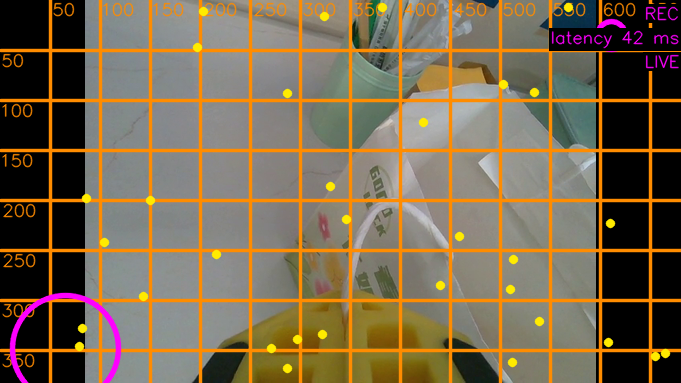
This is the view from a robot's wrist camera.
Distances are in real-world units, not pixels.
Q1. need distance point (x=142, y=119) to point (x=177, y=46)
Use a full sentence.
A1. The segment joining point (x=142, y=119) and point (x=177, y=46) has a length of 13.9 cm.

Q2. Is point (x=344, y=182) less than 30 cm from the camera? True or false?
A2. true

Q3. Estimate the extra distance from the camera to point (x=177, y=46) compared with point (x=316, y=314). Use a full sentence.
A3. Point (x=177, y=46) is farther from the camera than point (x=316, y=314) by 37.6 cm.

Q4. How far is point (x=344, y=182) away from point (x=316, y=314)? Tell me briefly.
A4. Point (x=344, y=182) and point (x=316, y=314) are 13.2 cm apart.

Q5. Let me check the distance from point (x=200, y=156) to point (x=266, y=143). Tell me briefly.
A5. As the crow flies, point (x=200, y=156) to point (x=266, y=143) is 8.6 cm.

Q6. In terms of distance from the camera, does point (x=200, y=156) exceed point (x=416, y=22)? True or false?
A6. true

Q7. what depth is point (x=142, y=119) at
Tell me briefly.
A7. In camera coordinates, point (x=142, y=119) has a depth of 38.4 cm.

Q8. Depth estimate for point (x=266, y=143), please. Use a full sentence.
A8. As far as I can tell, point (x=266, y=143) is 43.1 cm from the camera.

